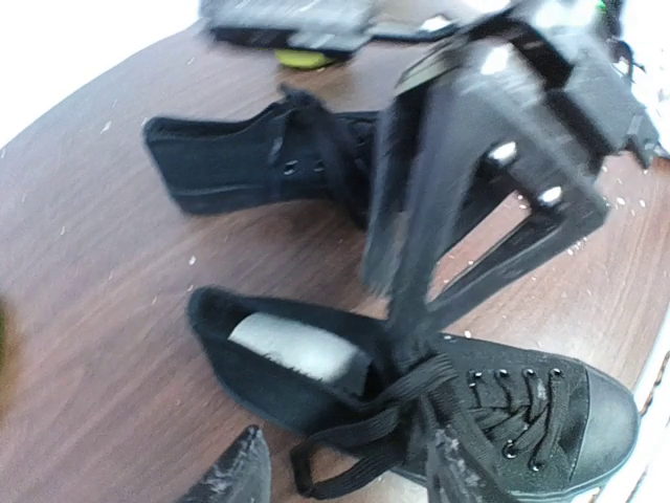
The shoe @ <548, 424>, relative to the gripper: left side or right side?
right
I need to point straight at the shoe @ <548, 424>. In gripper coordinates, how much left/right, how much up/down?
9.7 cm right / 4.2 cm down
